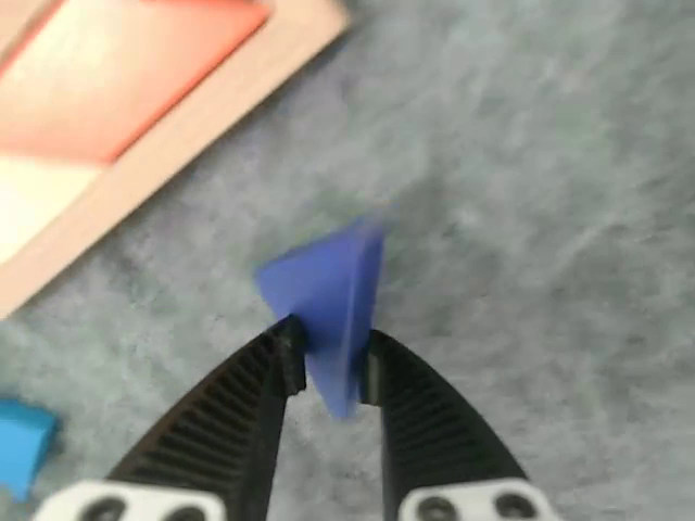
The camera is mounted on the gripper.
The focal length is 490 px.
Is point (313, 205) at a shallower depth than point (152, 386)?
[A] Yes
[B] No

A

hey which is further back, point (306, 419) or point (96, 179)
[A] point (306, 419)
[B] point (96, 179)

A

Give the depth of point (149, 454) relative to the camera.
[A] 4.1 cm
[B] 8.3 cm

B

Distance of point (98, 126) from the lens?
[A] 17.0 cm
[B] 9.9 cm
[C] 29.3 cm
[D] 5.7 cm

B

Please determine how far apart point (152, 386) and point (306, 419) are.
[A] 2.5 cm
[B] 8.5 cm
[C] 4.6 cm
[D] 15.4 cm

C

